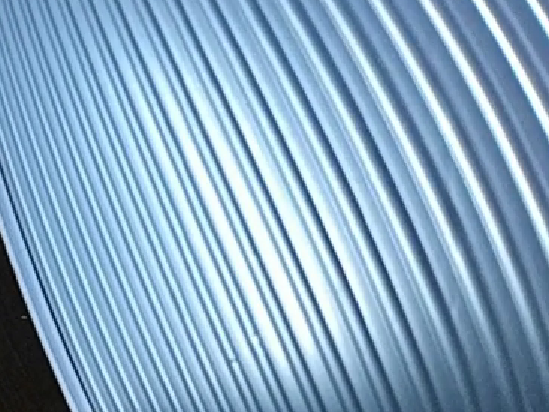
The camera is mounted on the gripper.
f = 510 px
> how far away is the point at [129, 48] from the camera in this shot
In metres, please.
0.084 metres
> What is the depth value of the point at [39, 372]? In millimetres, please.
206 millimetres
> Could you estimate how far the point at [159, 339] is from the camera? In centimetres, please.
8.3 centimetres
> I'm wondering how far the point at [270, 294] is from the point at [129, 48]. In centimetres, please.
4.8 centimetres
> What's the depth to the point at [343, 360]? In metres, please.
0.071 metres
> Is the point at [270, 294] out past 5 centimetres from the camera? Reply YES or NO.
YES
